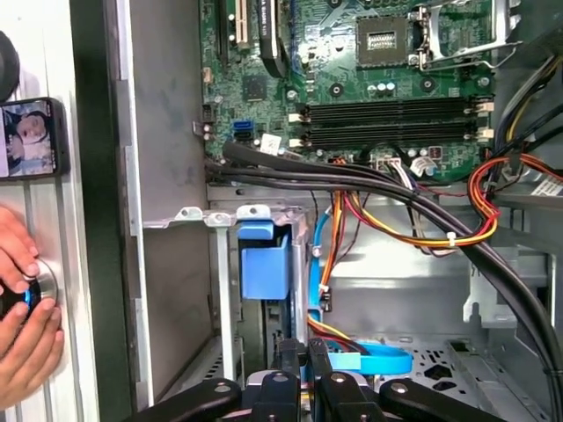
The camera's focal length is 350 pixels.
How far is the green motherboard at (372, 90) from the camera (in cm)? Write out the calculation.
True span ~ 24.4 cm
Endpoints: (203, 90), (492, 90)
Span in pixels = 492 - 203 = 289 px
Distance = focal length * true span / span in pixels = 350 * 24.4 / 289 = 29.6 cm
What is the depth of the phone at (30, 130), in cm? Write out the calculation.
True span ~ 8.0 cm
Endpoints: (28, 99), (34, 178)
Span in pixels = sqrt((34 - 28)**2 + (178 - 99)**2) = 79 px
Distance = focal length * true span / span in pixels = 350 * 8.0 / 79 = 35.4 cm
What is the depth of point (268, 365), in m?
0.18
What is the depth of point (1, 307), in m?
0.33
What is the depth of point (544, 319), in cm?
18.4
